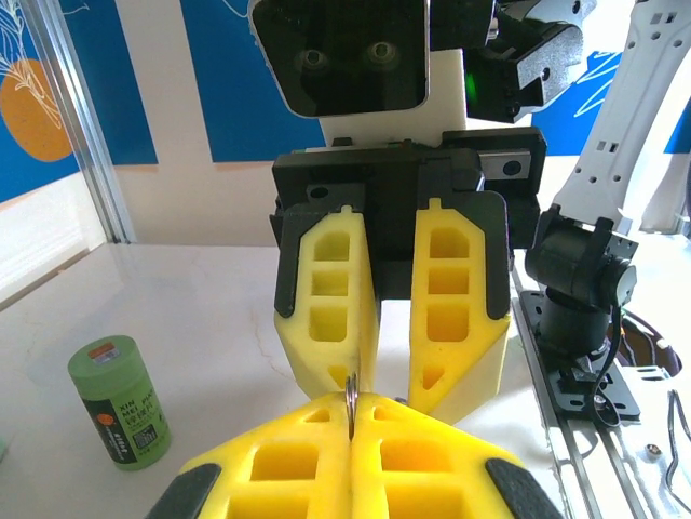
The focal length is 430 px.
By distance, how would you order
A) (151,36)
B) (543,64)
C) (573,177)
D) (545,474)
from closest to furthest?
(543,64) → (545,474) → (573,177) → (151,36)

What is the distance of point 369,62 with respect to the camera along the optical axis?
0.375 feet

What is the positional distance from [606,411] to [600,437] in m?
0.03

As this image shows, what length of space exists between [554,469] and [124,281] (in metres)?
0.62

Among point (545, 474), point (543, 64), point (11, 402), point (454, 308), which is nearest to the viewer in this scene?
point (454, 308)

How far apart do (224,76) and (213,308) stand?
0.39 m

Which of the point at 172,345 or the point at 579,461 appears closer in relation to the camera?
the point at 579,461

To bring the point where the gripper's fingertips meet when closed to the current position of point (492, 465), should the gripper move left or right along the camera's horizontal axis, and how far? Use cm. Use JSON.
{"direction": "right", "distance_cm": 2.0}

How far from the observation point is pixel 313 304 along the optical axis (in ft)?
0.39

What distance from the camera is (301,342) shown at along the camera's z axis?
0.378 feet

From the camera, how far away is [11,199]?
0.66m

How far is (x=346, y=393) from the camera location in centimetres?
9.2

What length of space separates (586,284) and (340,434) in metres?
0.36

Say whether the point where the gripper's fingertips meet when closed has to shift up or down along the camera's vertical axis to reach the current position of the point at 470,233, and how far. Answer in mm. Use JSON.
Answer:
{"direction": "up", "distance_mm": 42}

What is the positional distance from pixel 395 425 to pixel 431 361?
33 mm

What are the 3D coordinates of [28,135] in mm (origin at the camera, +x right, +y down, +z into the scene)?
(-516, -200, 683)

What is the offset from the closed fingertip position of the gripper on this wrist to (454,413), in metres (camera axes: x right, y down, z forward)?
(0.026, 0.004, 0.014)

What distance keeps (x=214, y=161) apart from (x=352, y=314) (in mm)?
724

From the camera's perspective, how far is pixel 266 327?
52.7 cm

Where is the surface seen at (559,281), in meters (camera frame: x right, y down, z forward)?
(0.195, 0.021, 0.386)

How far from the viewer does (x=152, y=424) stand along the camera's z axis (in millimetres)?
352

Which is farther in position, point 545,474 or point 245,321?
point 245,321

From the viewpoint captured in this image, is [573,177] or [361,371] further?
[573,177]

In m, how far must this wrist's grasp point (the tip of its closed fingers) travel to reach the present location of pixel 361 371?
0.02

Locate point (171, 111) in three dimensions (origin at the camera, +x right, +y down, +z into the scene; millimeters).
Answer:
(-309, -259, 745)

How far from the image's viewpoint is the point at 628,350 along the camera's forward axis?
444mm

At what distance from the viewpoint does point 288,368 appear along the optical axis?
45.8cm
